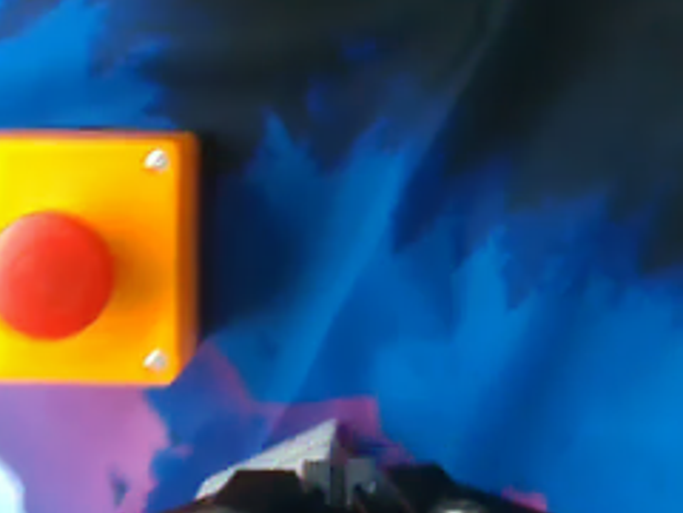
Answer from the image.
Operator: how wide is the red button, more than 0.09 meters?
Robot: No
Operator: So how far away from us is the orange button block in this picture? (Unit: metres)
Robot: 0.421 meters
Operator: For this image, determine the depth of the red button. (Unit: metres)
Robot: 0.401 meters
